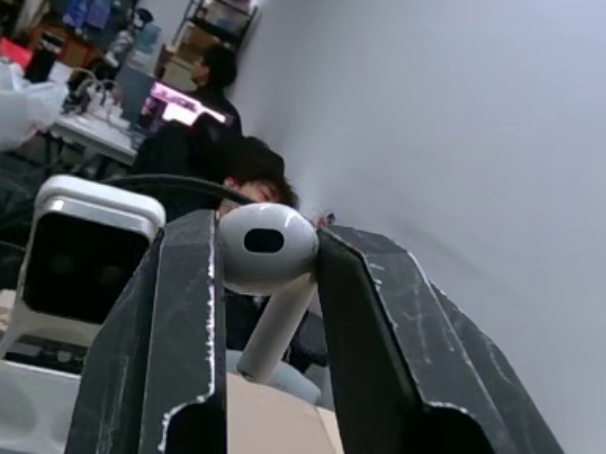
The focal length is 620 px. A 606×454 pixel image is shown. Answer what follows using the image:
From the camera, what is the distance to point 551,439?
0.063m

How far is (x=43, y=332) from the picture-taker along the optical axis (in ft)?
0.653

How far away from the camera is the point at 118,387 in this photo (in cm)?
6.0

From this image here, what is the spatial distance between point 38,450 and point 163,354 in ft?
0.277

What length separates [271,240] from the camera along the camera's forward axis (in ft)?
0.322

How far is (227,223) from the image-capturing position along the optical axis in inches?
3.97

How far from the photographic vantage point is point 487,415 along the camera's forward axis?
0.063m

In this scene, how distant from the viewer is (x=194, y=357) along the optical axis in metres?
0.062

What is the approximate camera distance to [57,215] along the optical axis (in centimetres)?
18.8

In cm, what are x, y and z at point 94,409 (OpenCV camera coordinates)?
(-2.0, 1.8, 5.9)

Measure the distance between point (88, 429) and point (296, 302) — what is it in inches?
2.42

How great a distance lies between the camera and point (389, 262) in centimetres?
8.1

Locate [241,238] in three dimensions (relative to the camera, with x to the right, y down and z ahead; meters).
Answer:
(-0.010, 0.002, 0.098)

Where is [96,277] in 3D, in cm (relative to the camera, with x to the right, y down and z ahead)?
(-6.8, 1.7, 19.8)
